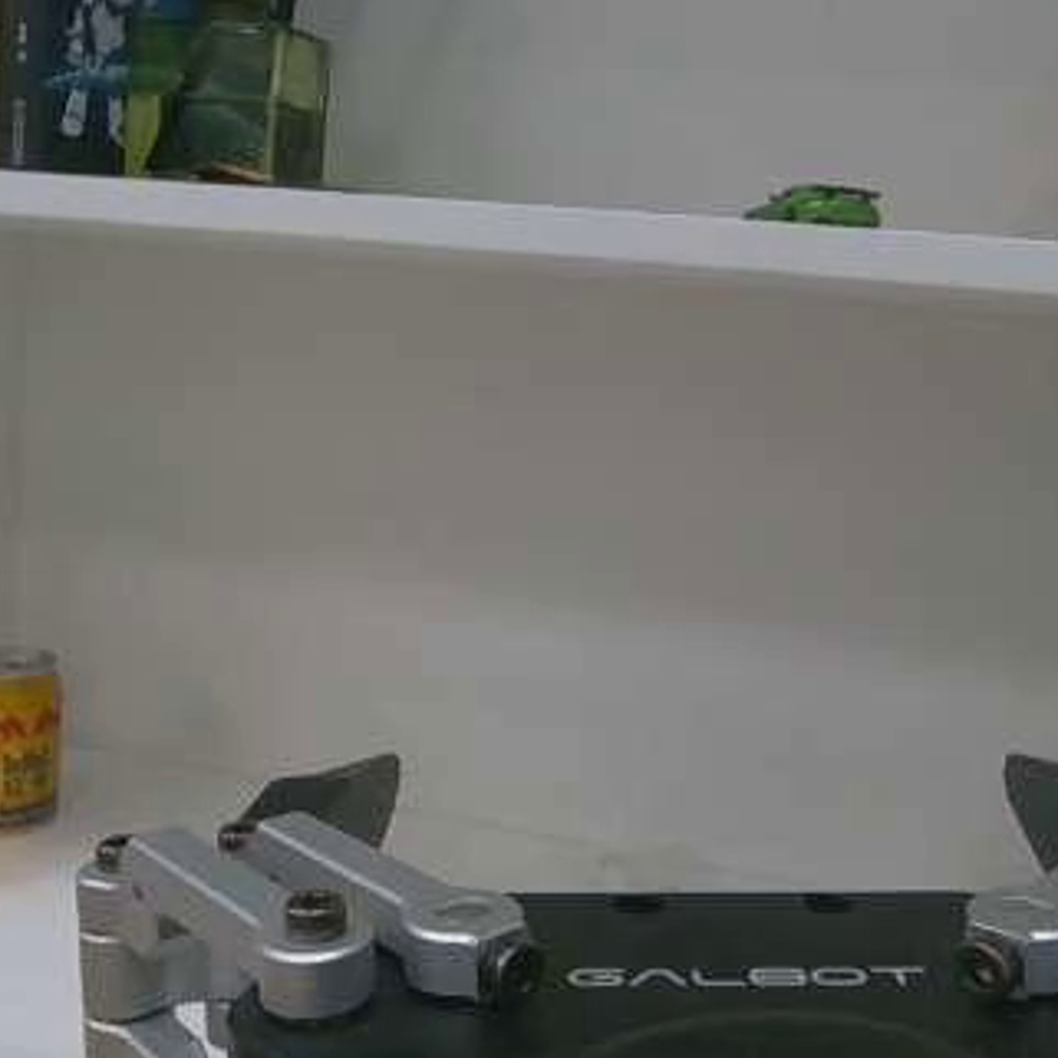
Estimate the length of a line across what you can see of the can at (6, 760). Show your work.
True size ≈ 9.7 cm
Edge pixels: (5, 830), (9, 648)
Size in pixels = sqrt((9 - 5)^2 + (830 - 648)^2) = 182 px
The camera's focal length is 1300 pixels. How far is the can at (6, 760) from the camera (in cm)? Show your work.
Distance from the camera = focal length * true size / size in pixels = 1300 * 9.7 / 182 = 69.3 cm
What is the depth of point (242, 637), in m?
0.804
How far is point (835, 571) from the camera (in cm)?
70.8
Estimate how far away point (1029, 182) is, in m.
0.663
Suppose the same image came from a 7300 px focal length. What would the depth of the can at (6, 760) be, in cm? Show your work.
Distance from the camera = focal length * true size / size in pixels = 7300 * 9.7 / 182 = 389.1 cm
